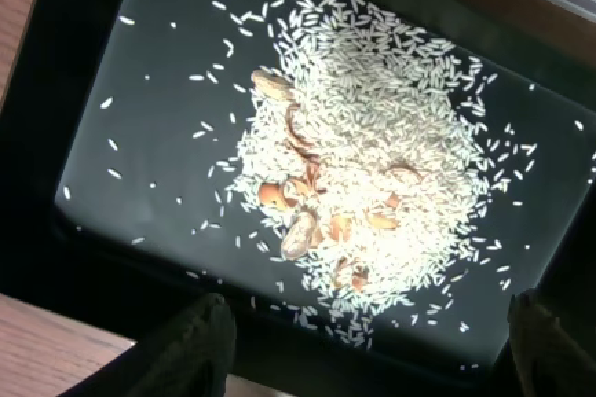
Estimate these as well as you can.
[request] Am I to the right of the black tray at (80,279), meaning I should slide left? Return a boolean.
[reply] true
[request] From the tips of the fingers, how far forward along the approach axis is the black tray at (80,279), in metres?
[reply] I'd say 0.090m.
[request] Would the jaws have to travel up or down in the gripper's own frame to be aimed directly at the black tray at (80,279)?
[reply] Go down.
